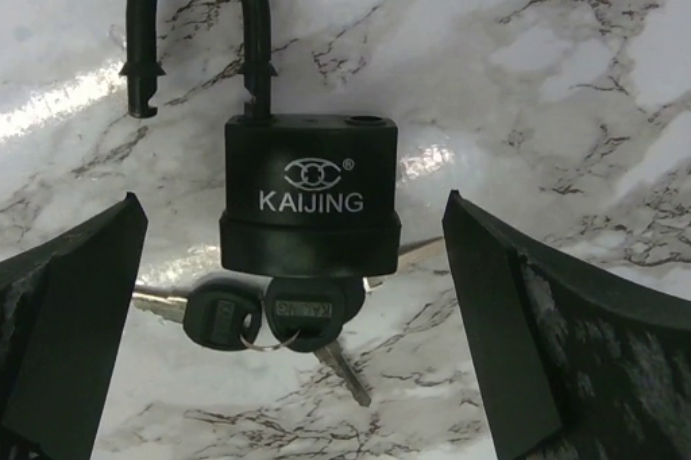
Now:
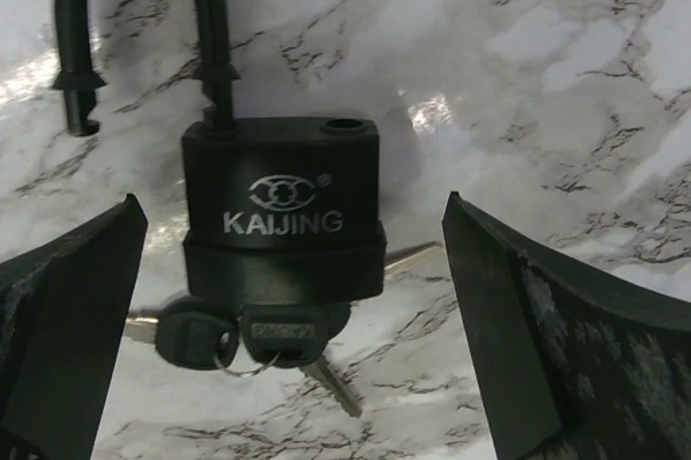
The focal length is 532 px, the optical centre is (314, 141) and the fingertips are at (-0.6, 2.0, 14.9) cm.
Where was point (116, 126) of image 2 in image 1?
[165, 117]
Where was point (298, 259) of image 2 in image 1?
[322, 236]
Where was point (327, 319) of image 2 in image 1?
[344, 298]
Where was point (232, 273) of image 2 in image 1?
[263, 247]
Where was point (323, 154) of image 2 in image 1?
[348, 141]
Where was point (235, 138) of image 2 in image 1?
[272, 125]
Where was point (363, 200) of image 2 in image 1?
[382, 184]
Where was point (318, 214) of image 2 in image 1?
[342, 195]
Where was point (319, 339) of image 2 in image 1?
[335, 319]
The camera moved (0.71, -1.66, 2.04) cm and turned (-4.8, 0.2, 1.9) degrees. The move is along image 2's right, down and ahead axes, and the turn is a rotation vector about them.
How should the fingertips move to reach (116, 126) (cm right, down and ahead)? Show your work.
Match in image 1: (165, 117)
Lens distortion: small
With the camera's turn undone = (165, 117) rotated by (4.8, -0.2, -1.9) degrees = (160, 77)
Parallax in y = 77 − 126 = -49 px
Pixels from centre = 77 − 141 = -64 px
Depth = (focal length × move down − pixels from centre × move ahead) ÷ parallax = (532 × (-1.66) − (-64) × 2.04) ÷ (-49) = (-883.12 − (-130.56)) ÷ (-49) = -752.56 ÷ (-49) = 15.4 cm
Right of the camera = (x − centre x) × depth ÷ focal length = (116 − 314) × 15.4 ÷ 532 = -5.7 cm
Down from the camera = (y − centre y) × depth ÷ focal length = (126 − 141) × 15.4 ÷ 532 = -0.4 cm
From the fingertips = (right, down, depth) − fingertips = (-5.7, -0.4, 15.4) − (-0.6, 2.0, 14.9) = (-5.1, -2.4, 0.5) cm
If I closed now, would that point be between the fingertips? no
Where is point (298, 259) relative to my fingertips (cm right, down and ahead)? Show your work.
Match in image 1: (322, 236)
Lens distortion: small
With the camera's turn undone = (322, 236) rotated by (4.8, -0.2, -1.9) degrees = (322, 190)
Parallax in y = 190 − 259 = -69 px
Pixels from centre = 190 − 141 = 49 px
Depth = (focal length × move down − pixels from centre × move ahead) ÷ parallax = (532 × (-1.66) − 49 × 2.04) ÷ (-69) = (-883.12 − 99.96) ÷ (-69) = -983.08 ÷ (-69) = 14.2 cm
Right of the camera = (x − centre x) × depth ÷ focal length = (298 − 314) × 14.2 ÷ 532 = -0.4 cm
Down from the camera = (y − centre y) × depth ÷ focal length = (259 − 141) × 14.2 ÷ 532 = 3.1 cm
From the fingertips = (right, down, depth) − fingertips = (-0.4, 3.1, 14.2) − (-0.6, 2.0, 14.9) = (0.2, 1.1, -0.7) cm
If I closed now, would that point be between the fingertips? yes
